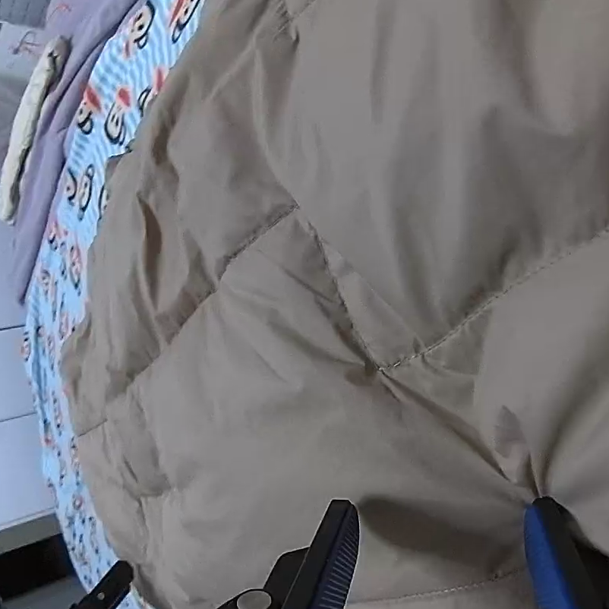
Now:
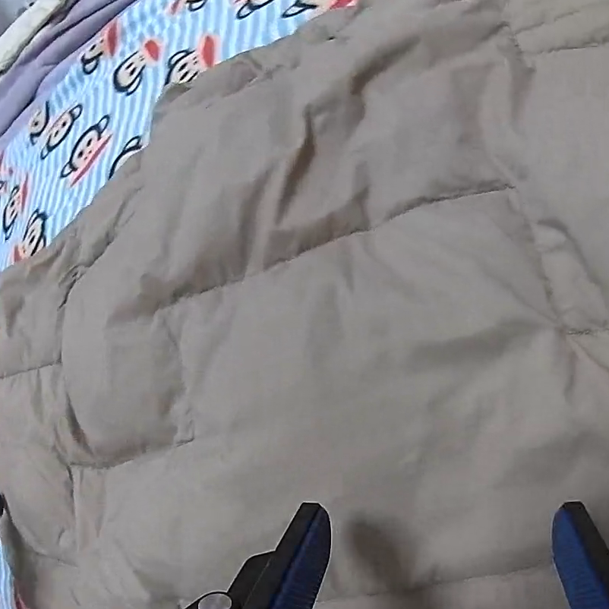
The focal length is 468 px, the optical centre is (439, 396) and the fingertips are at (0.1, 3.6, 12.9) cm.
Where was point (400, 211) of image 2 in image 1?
[222, 270]
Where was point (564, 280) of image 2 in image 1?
[359, 307]
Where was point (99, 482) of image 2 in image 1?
[154, 509]
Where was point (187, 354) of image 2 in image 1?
[150, 421]
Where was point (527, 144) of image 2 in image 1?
[280, 159]
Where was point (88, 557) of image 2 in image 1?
[161, 567]
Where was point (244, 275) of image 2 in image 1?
[159, 351]
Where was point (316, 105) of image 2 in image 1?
[143, 190]
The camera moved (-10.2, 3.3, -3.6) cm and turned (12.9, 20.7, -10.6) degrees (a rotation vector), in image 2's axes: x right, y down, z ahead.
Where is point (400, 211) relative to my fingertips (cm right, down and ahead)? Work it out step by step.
Same point in image 1: (222, 270)
Lens distortion: significant, but it mostly cancels in the depth
Without the rotation = (222, 270) rotated by (-12.9, -20.7, 10.6) degrees = (10, 297)
Parallax in x = 10 − 400 = -390 px
Pixels from centre = 10 − 439 = -429 px
Depth = (focal length × move right − pixels from centre × move ahead) ÷ parallax = (468 × (-10.2) − (-429) × (-3.6)) ÷ (-390) = (-4773.6 − 1544.4) ÷ (-390) = -6318 ÷ (-390) = 16.2 cm
Right of the camera ≈ -1.4 cm
Down from the camera ≈ -6.8 cm
From the fingertips = (right, down, depth) − fingertips = (-1.4, -6.8, 16.2) − (0.1, 3.6, 12.9) = (-1.5, -10.4, 3.3) cm
Between the fingers? no
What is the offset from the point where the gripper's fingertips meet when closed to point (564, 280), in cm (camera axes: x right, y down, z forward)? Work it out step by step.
Same point in image 1: (359, 307)
Lens distortion: small
Without the rotation = (359, 307) rotated by (-12.9, -20.7, 10.6) degrees = (180, 378)
Parallax in x = 180 − 564 = -384 px
Pixels from centre = 180 − 439 = -259 px
Depth = (focal length × move right − pixels from centre × move ahead) ÷ parallax = (468 × (-10.2) − (-259) × (-3.6)) ÷ (-384) = (-4773.6 − 932.4) ÷ (-384) = -5706 ÷ (-384) = 14.9 cm
Right of the camera ≈ 4.2 cm
Down from the camera ≈ -3.8 cm
From the fingertips = (right, down, depth) − fingertips = (4.2, -3.8, 14.9) − (0.1, 3.6, 12.9) = (4.1, -7.4, 2.0) cm
Between the fingers? no
